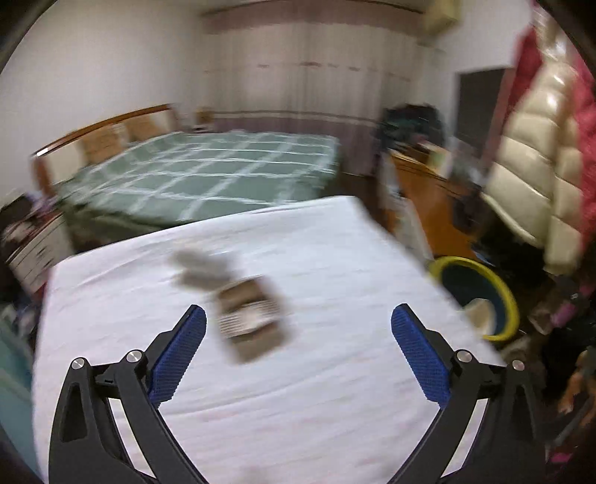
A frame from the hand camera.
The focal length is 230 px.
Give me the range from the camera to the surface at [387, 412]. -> 0.16 m
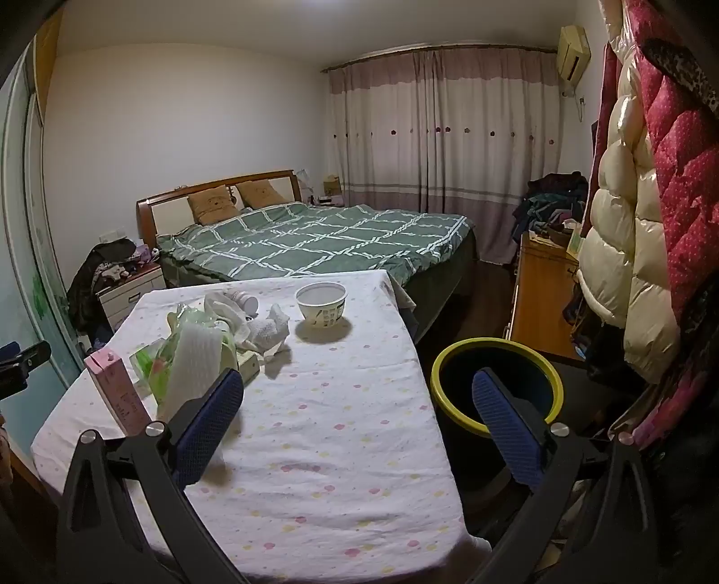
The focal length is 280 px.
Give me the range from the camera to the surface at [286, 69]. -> 2.50 m
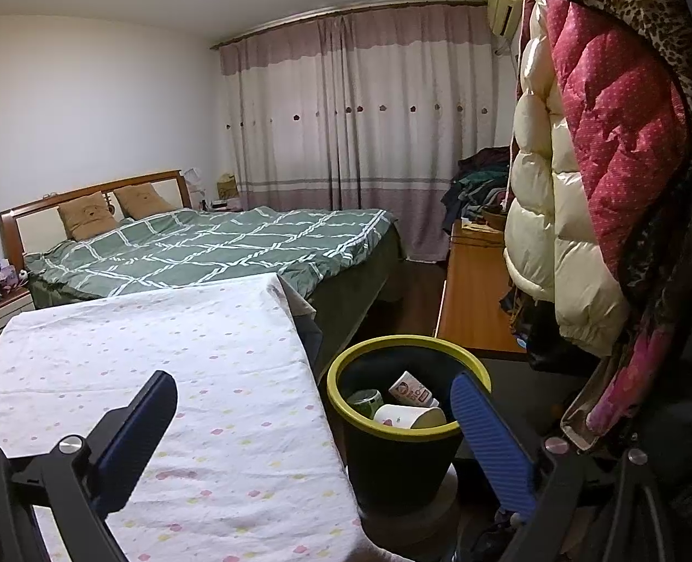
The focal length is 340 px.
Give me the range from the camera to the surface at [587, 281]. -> 0.32 m
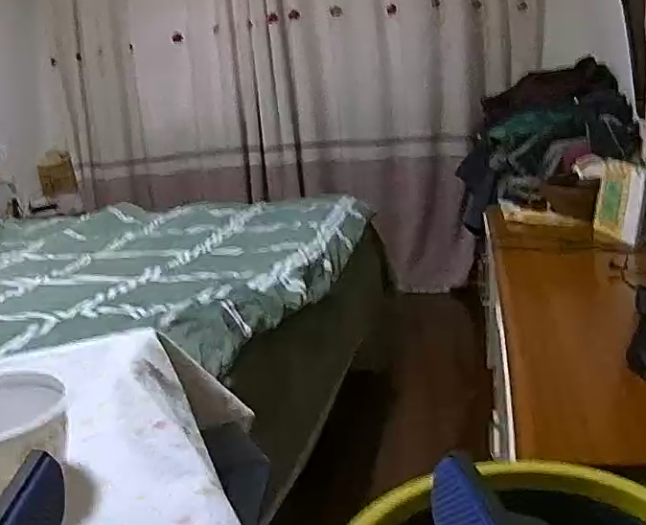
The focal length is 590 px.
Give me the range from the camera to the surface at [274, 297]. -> 1.19 m
